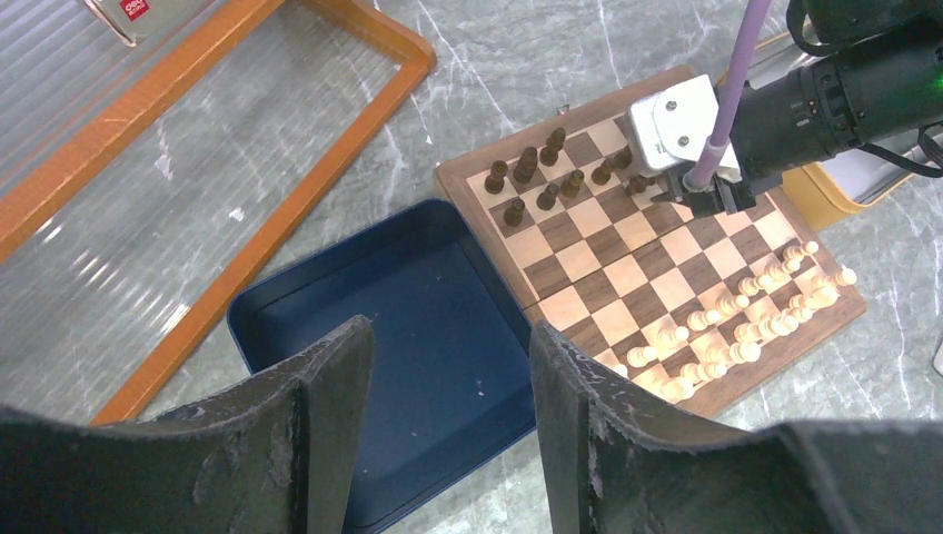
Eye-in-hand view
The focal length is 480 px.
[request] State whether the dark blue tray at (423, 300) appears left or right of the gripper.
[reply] left
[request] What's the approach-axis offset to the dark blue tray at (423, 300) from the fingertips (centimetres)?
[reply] 15.2 centimeters
